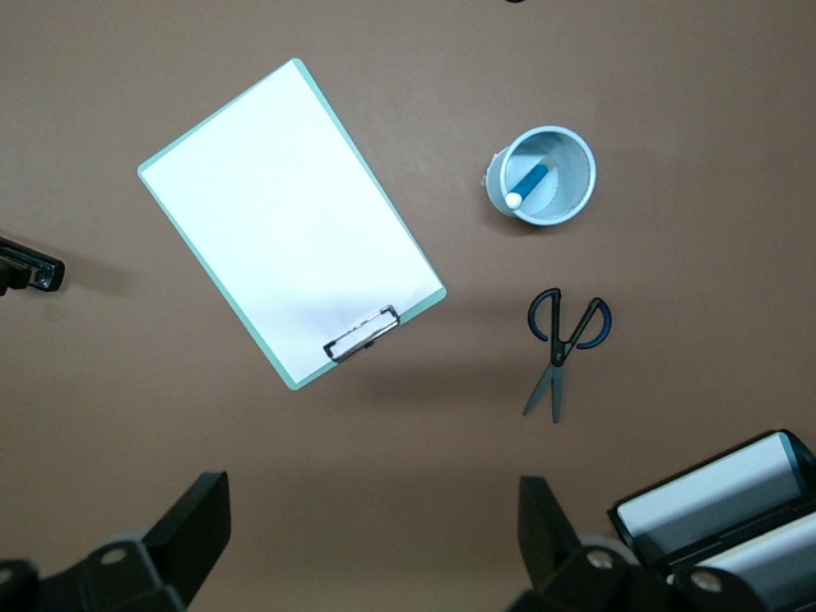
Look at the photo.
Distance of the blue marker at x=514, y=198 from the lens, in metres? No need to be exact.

0.44m

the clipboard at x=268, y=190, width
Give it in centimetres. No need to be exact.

22cm

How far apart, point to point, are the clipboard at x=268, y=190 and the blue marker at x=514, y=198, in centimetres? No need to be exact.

28cm

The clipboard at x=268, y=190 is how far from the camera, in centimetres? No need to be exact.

55cm

